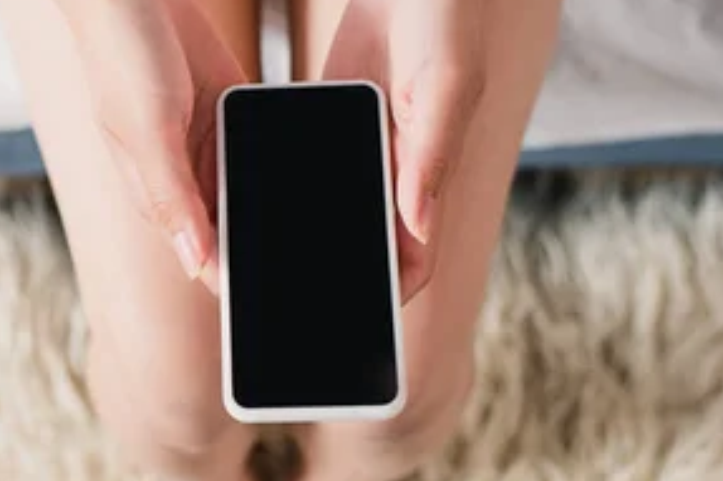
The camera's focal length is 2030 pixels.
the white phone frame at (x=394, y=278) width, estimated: 3.0 inches.
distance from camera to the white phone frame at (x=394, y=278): 35.3 inches.
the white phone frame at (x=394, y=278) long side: 5.8 inches.
